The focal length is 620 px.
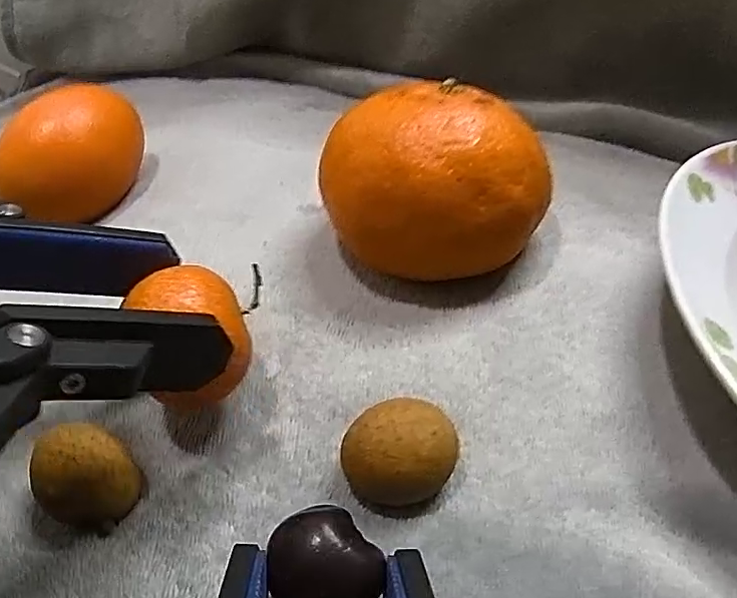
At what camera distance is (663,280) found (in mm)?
189

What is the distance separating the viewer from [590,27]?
23.8cm

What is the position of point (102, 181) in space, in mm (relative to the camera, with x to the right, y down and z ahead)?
(-111, -54, 245)

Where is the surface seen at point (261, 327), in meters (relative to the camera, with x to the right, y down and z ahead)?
(-0.033, 0.008, 0.189)

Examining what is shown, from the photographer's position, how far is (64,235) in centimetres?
14.1

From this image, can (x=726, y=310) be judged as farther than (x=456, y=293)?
No

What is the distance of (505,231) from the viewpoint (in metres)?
0.17

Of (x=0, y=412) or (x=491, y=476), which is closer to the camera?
(x=0, y=412)

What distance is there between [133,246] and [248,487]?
69mm

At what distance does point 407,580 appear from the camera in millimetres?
101

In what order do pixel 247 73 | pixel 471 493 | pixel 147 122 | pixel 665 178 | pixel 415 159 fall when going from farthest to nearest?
pixel 247 73, pixel 147 122, pixel 665 178, pixel 415 159, pixel 471 493

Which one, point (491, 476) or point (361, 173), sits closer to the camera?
point (491, 476)

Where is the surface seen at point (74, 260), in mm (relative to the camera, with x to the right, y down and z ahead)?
(-74, -12, 145)

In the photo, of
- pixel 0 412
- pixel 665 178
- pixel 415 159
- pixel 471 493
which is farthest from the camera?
pixel 665 178

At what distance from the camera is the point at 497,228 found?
6.80 inches

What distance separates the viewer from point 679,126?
24.6 cm

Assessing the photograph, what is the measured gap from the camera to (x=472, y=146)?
16.7 centimetres

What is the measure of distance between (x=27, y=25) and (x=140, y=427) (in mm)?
346

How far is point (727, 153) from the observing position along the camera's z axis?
190mm

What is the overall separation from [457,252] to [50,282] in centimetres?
11.1

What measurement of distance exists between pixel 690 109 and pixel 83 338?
255 mm

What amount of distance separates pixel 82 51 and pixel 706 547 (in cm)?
43.8

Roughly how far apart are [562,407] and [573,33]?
0.18 m
